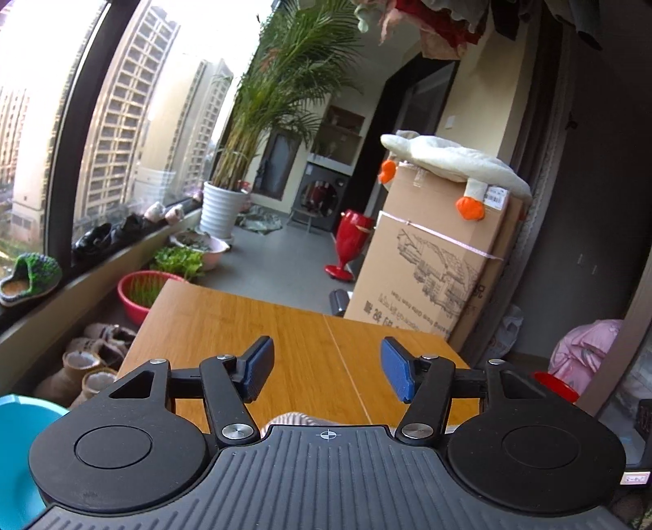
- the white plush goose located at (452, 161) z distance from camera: 0.803 metres
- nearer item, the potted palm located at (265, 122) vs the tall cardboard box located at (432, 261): The tall cardboard box
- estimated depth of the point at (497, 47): 1.165 metres
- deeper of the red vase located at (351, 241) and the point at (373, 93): The point at (373, 93)
